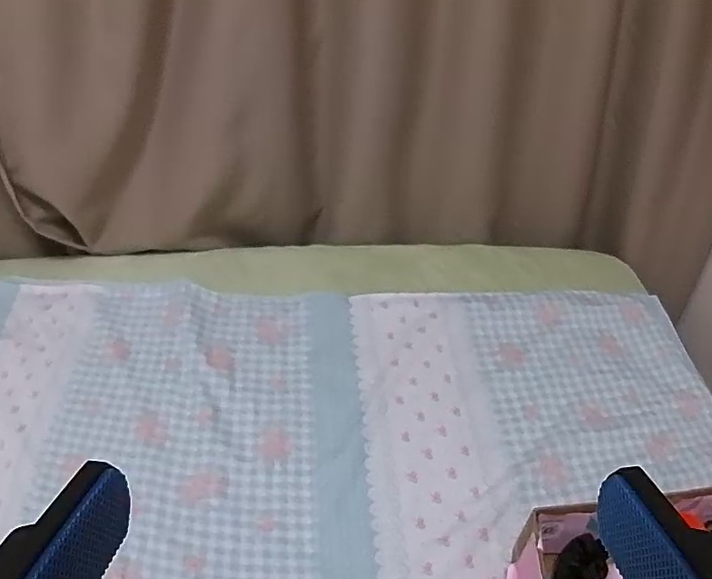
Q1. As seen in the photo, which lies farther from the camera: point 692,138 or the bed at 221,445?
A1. point 692,138

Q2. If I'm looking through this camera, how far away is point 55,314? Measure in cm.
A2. approx. 83.0 cm

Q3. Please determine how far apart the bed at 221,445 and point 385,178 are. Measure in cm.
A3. approx. 53.8 cm

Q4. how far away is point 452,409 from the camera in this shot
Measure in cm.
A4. approx. 71.7 cm

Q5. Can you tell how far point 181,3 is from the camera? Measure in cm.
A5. approx. 72.0 cm

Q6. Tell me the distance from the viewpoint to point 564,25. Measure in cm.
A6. approx. 80.2 cm

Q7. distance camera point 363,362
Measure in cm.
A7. approx. 77.9 cm

